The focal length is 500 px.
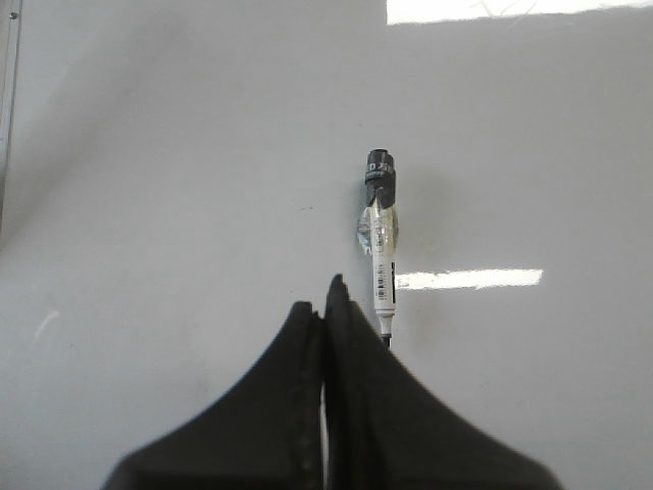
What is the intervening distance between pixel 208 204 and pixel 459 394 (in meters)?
0.224

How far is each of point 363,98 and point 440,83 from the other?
0.196 feet

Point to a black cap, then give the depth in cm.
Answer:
[381, 182], 34.1 cm

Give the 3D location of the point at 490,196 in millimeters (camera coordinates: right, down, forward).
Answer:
(119, -19, 368)

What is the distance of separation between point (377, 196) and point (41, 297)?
253 millimetres

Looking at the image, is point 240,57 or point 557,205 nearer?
point 557,205

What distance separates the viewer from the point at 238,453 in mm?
59

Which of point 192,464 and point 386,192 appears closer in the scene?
point 192,464

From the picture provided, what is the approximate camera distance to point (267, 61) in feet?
1.297

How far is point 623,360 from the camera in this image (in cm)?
34.3

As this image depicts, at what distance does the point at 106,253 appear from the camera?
14.61 inches

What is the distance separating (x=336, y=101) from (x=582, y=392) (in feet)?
0.884

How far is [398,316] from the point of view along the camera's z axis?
355 millimetres

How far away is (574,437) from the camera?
0.335 metres

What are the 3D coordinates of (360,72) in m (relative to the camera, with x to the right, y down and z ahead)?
(0.026, -0.116, 0.390)

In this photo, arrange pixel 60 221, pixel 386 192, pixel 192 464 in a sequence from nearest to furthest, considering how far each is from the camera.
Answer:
pixel 192 464, pixel 386 192, pixel 60 221

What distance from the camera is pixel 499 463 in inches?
2.39

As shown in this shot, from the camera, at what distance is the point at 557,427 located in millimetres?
337
